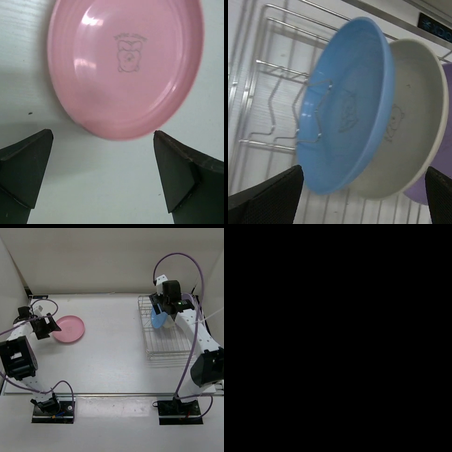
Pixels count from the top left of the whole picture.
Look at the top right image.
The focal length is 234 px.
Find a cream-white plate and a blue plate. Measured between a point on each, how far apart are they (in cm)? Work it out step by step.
Cream-white plate: pixel (417, 131), depth ≈ 25.9 cm
Blue plate: pixel (343, 107), depth ≈ 28.7 cm
Offset in the image plane ≈ 9.2 cm
Depth offset = 28.7 - 25.9 = 2.8 cm
Total distance = √(offset in the image plane² + depth offset²) = √(9.2² + 2.8²) = 9.6 cm
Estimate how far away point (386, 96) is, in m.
0.19
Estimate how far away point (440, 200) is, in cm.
11.4
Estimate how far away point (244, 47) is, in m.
0.32
